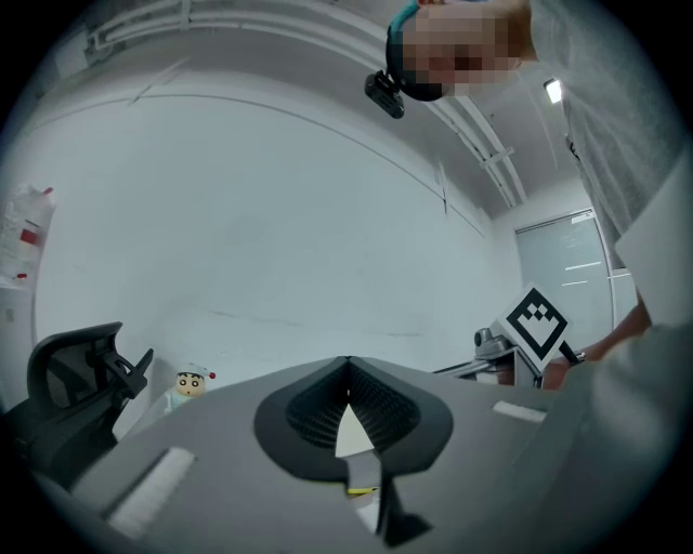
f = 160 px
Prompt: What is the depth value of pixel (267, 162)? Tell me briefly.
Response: About 23.9 in from the camera.

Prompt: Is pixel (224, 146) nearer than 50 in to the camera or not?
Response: yes

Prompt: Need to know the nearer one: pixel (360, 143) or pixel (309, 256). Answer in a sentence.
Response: Pixel (309, 256) is nearer the lens.

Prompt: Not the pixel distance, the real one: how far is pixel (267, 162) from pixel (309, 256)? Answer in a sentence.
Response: It's about 18.8 in.

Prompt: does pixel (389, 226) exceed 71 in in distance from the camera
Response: no

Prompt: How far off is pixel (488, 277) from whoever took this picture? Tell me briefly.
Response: About 57.7 in from the camera.

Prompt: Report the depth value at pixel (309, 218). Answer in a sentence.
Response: Pixel (309, 218) sits about 26.1 in away.

